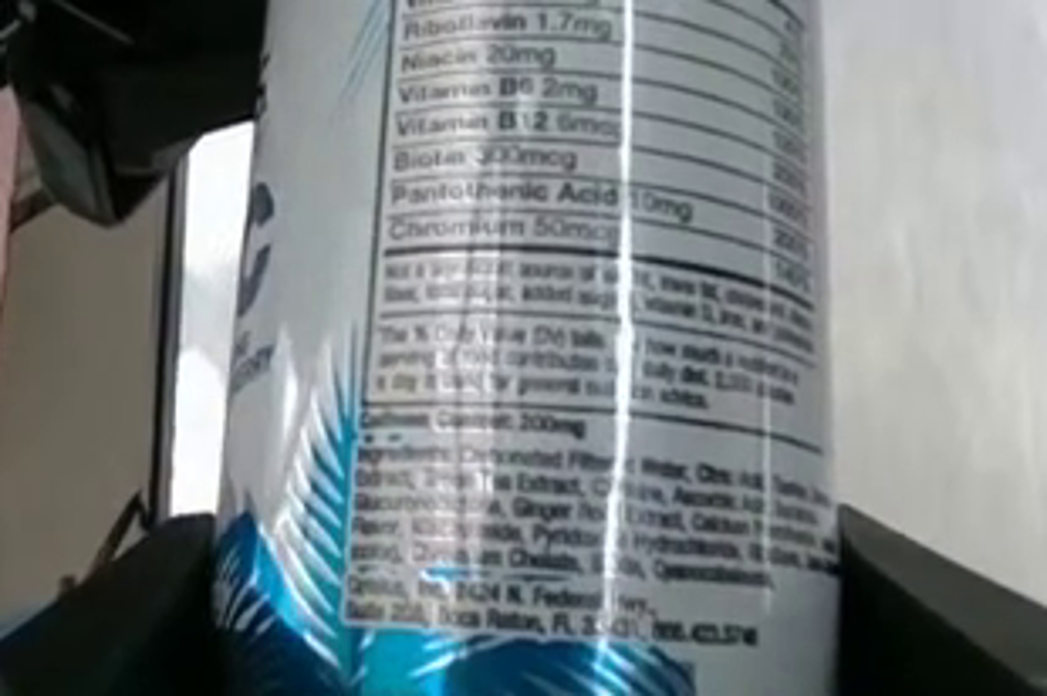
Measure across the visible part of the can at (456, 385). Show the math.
Actual size ≈ 4.9 cm
Edge pixels: (231, 385), (825, 385)
Size in the image = 825 - 231 = 594 px
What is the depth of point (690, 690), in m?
0.077
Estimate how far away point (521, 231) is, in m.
0.083
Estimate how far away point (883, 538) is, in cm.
9.4
